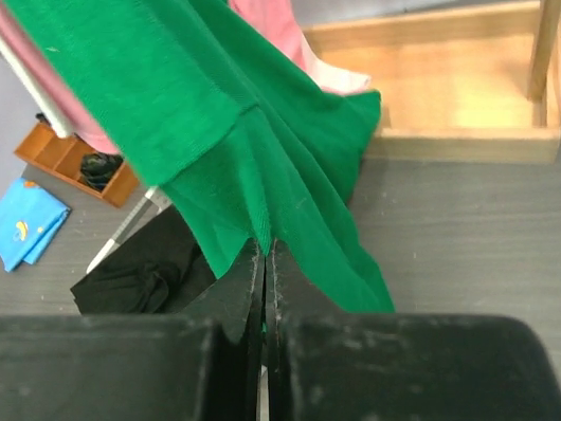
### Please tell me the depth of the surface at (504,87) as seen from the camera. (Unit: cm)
57.7 cm.

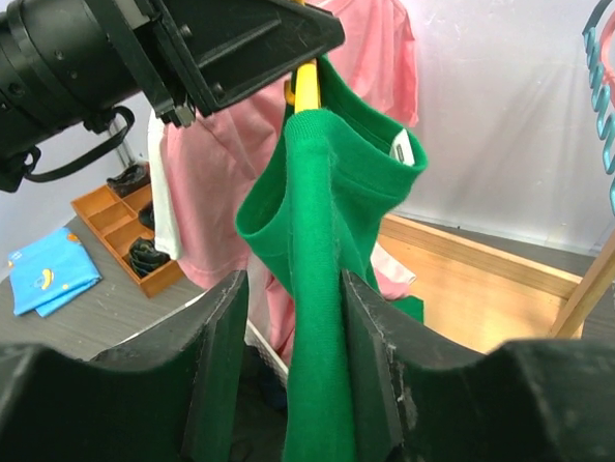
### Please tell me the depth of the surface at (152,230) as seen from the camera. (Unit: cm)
82.6 cm.

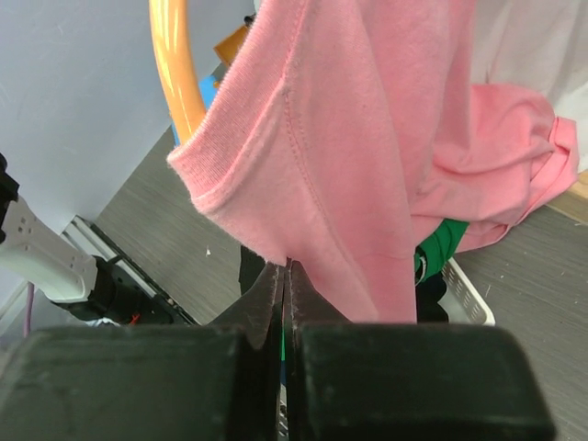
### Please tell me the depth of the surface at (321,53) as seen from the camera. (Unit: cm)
12.6 cm.

